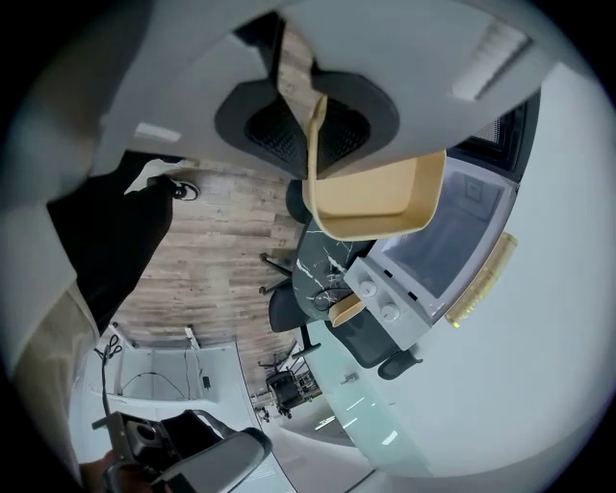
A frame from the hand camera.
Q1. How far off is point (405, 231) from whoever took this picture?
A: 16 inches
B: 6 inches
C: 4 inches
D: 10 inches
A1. B: 6 inches

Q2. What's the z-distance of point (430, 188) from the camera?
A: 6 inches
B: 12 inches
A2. A: 6 inches

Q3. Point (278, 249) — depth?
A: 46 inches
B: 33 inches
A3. A: 46 inches

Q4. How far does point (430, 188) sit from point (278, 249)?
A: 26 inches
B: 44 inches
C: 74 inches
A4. B: 44 inches

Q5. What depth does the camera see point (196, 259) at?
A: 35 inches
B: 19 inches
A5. A: 35 inches

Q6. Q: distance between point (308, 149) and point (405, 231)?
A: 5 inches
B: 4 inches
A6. A: 5 inches

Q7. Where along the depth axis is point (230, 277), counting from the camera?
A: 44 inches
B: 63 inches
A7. A: 44 inches

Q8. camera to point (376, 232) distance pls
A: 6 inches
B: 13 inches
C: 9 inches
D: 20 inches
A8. A: 6 inches

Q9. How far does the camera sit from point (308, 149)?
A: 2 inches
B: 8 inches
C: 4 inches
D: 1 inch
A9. C: 4 inches

